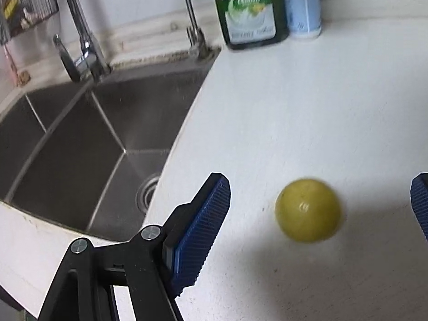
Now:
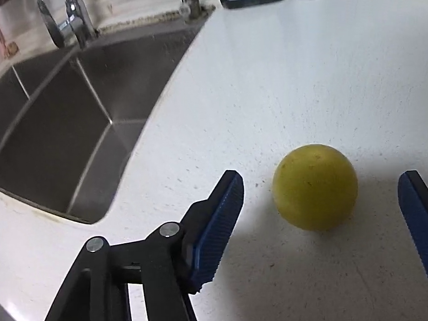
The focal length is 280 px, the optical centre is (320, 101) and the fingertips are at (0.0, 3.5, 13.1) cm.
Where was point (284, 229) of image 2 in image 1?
[286, 243]
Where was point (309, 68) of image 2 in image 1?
[306, 107]
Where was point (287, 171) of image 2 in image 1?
[287, 194]
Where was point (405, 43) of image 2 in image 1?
[395, 75]
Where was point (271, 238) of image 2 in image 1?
[275, 251]
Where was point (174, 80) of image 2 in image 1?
[188, 119]
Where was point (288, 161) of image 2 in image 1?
[289, 186]
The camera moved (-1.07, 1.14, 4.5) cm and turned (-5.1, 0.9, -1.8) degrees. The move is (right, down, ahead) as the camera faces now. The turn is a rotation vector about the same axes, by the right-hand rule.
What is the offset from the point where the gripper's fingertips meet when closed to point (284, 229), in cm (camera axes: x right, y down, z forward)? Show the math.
Match in image 1: (286, 243)
Lens distortion: too large to triangulate
Depth by eye ≈ 15.2 cm
Right of the camera ≈ -2.1 cm
Down from the camera ≈ 7.5 cm
From the fingertips = (right, down, depth) - fingertips = (-2.1, 7.5, 15.2) - (0.0, 3.5, 13.1) = (-2.1, 4.0, 2.1) cm
Between the fingers? no
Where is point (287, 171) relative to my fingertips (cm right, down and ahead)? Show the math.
Match in image 1: (287, 194)
Lens distortion: small
Corrected for the turn = (287, 194) rotated by (5.1, -0.9, 1.8) degrees = (281, 166)
Parallax in x = 281 - 287 = -6 px, too small to triangulate
Depth by eye ≈ 13.7 cm
Right of the camera = (x - centre x) × depth / focal length = (287 - 320) × 13.7 / 280 = -1.6 cm
Down from the camera = (y - centre y) × depth / focal length = (171 - 101) × 13.7 / 280 = 3.4 cm
From the fingertips = (right, down, depth) - fingertips = (-1.6, 3.4, 13.7) - (0.0, 3.5, 13.1) = (-1.6, -0.1, 0.6) cm
Between the fingers? maybe
